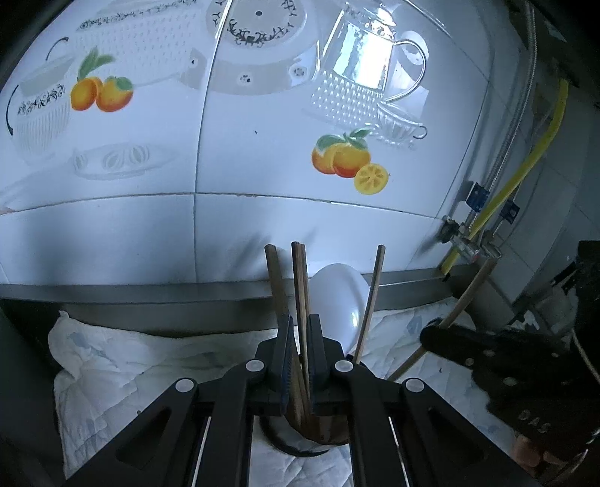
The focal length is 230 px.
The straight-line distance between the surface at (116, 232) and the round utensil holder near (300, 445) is 0.284 m.
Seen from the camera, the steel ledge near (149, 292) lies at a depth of 0.215 m.
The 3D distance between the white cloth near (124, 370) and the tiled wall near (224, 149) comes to 0.300 m.
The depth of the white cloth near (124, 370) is 0.217 m.
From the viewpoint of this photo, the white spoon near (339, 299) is 0.220 m away.
